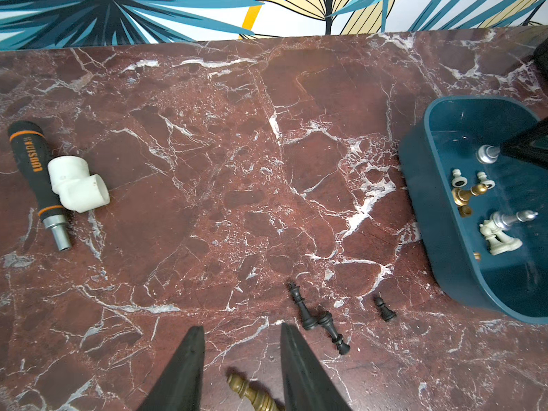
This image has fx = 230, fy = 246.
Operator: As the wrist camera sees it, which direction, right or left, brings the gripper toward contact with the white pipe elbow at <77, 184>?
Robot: left
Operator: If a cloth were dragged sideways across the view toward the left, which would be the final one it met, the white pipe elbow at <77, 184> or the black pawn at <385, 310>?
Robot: the white pipe elbow
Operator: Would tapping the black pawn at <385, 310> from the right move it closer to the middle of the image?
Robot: yes
